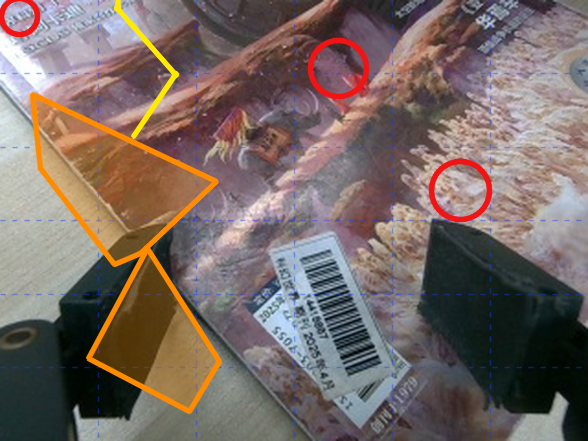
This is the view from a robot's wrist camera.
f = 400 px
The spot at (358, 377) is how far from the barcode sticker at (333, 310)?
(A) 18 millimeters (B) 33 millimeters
A
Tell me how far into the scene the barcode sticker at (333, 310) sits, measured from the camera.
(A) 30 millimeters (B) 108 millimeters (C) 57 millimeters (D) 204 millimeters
B
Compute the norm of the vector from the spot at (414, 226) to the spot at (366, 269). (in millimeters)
18 millimeters.
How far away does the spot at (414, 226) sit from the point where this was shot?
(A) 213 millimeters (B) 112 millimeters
B
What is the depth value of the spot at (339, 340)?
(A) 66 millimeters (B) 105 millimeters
B
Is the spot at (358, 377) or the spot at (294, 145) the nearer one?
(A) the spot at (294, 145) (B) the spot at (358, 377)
B
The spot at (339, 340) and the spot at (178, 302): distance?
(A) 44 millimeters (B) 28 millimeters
A
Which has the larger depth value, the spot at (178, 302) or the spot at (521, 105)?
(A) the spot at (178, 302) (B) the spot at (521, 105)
B
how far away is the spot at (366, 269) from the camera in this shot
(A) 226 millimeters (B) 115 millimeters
B
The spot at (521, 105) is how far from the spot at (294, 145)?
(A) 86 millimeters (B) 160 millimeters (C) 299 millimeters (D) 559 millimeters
A
